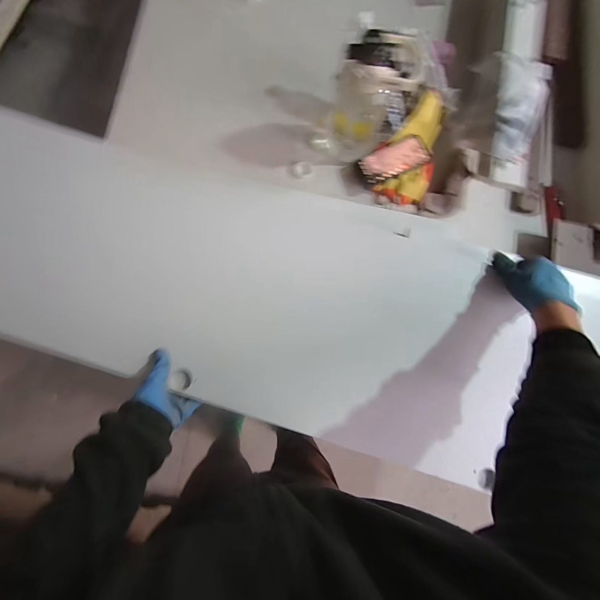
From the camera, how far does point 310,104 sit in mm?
683

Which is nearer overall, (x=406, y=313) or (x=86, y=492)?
(x=86, y=492)

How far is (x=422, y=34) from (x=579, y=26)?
15.78 inches

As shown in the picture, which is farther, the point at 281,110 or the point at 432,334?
the point at 281,110

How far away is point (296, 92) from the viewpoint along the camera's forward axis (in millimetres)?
682

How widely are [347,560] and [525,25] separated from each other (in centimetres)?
103.4

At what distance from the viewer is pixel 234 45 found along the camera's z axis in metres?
0.781

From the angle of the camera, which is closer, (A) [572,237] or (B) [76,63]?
(A) [572,237]

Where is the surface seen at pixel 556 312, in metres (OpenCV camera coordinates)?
(0.379, 0.018, 0.414)

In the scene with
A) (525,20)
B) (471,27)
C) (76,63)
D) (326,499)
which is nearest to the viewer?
(326,499)

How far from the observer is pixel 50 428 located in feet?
4.378

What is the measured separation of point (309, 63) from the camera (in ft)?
2.155

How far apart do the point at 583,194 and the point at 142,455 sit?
1.028 m

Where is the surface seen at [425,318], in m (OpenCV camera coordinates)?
(0.259, 0.039, 0.581)

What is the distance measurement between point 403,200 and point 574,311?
376 millimetres

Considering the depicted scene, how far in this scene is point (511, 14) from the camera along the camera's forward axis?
2.084ft

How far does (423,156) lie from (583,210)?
409 millimetres

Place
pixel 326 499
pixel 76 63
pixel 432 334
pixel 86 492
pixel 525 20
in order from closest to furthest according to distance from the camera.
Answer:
pixel 326 499 → pixel 86 492 → pixel 432 334 → pixel 525 20 → pixel 76 63

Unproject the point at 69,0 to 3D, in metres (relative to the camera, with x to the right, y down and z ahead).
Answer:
(-1.209, -1.569, 1.469)

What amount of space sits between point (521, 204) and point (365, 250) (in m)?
0.389

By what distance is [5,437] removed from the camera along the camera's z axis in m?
1.235

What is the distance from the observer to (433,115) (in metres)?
0.650

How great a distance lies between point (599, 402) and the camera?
295 mm
